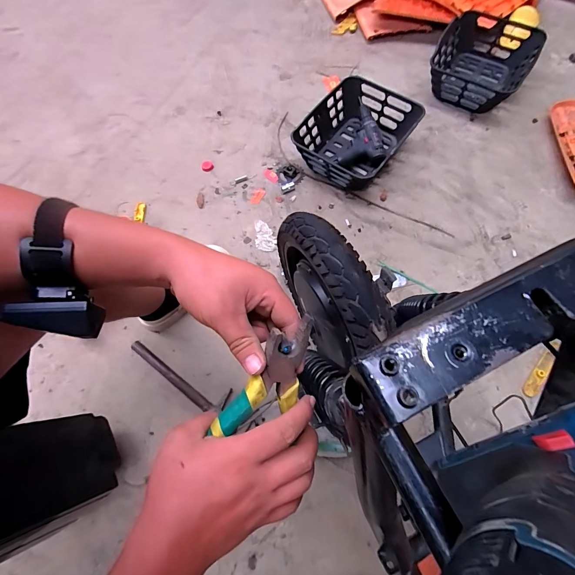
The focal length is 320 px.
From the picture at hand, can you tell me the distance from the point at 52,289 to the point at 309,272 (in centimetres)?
37.0

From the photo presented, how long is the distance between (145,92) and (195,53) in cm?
27.5

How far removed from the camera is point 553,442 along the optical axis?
0.182 m

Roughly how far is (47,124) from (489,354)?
5.000 ft

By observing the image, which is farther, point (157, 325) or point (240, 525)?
point (157, 325)

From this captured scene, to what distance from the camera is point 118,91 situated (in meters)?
1.182

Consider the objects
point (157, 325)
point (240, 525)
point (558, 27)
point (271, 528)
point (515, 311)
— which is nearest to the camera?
point (515, 311)

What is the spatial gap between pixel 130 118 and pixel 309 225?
1009mm

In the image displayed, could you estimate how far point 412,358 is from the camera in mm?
160

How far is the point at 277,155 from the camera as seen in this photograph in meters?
1.062

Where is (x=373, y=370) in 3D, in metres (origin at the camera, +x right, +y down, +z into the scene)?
(0.042, 0.041, 0.158)

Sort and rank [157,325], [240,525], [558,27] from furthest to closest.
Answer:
[558,27], [157,325], [240,525]

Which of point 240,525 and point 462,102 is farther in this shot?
point 462,102

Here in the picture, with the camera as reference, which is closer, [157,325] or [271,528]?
[271,528]

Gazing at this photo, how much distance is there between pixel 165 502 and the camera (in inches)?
9.45

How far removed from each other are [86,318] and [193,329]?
587 millimetres

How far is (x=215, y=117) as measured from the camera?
1.145 metres

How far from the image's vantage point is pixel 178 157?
1075 mm

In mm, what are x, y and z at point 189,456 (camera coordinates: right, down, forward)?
(-75, 130, 250)

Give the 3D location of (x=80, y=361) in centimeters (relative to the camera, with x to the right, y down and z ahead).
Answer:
(-53.5, 19.2, 83.8)

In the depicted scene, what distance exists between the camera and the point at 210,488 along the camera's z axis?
23.8 cm

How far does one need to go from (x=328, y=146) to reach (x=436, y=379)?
1047 millimetres

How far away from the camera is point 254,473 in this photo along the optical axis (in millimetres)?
249
